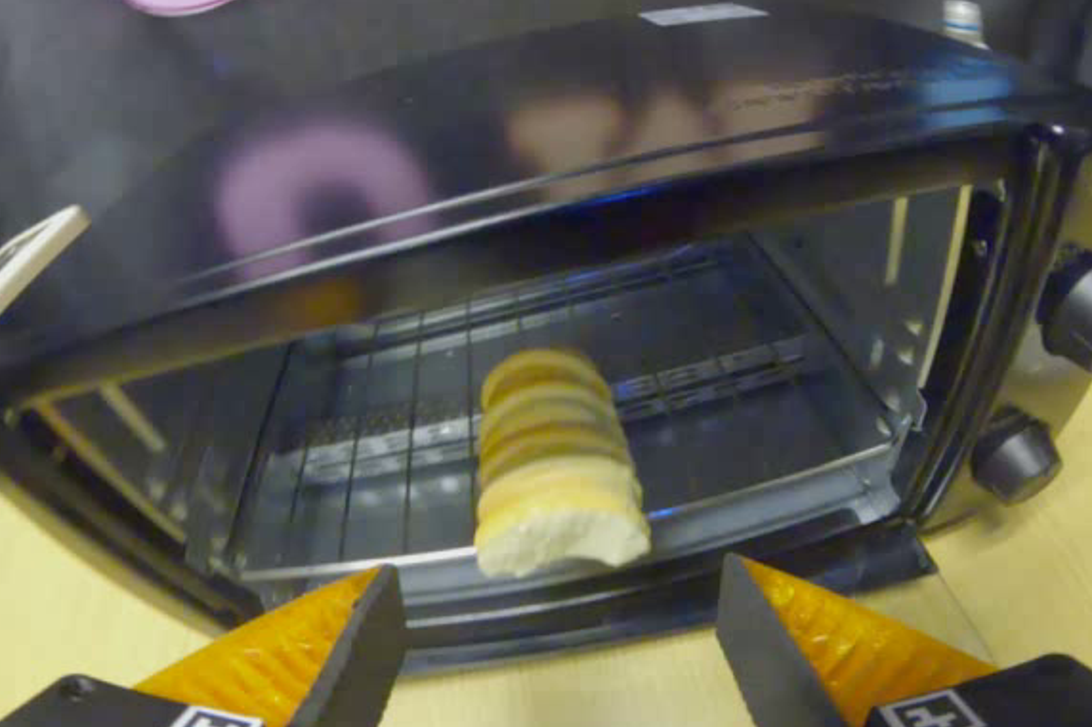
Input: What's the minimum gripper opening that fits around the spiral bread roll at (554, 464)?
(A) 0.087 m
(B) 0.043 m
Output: B
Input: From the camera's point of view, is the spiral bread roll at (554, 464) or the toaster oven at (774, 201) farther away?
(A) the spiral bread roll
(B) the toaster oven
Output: A
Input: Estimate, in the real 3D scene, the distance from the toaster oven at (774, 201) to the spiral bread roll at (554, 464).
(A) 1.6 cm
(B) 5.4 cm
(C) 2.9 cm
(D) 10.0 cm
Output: D
